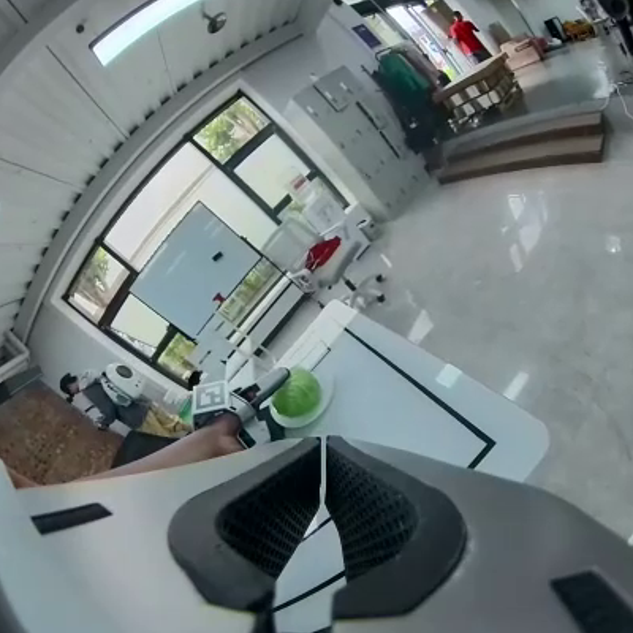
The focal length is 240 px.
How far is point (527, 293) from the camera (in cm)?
102.3
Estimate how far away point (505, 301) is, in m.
1.102
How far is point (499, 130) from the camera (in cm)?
178.3
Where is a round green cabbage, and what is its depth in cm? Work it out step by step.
Position in the image: (299, 394)
Edge pixels: (286, 415), (313, 375)
Apparent span = √((313 - 286)² + (415 - 375)²) = 48 px
Actual span ≈ 9.4 cm
Depth = focal length · actual span / apparent span = 240 · 9.4 / 48 = 47.0 cm
